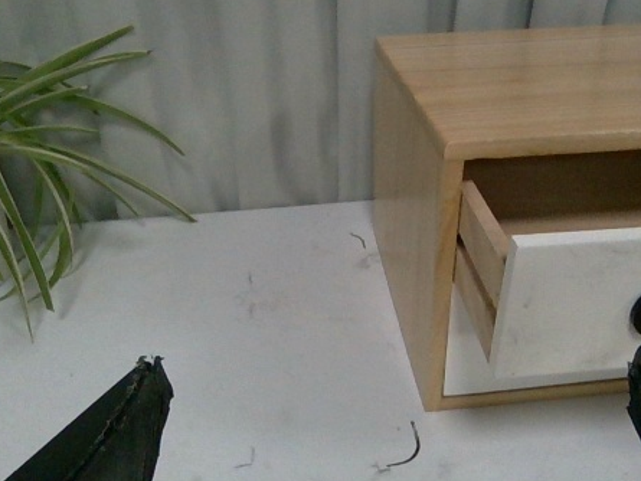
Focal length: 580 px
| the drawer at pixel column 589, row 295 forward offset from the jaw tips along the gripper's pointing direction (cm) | 13 |
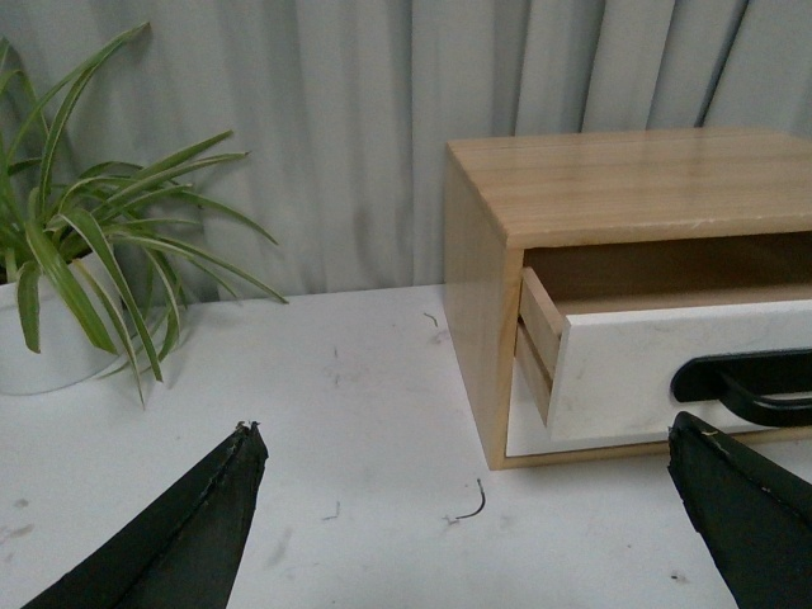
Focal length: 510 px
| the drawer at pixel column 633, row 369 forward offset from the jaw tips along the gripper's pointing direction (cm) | 13 |
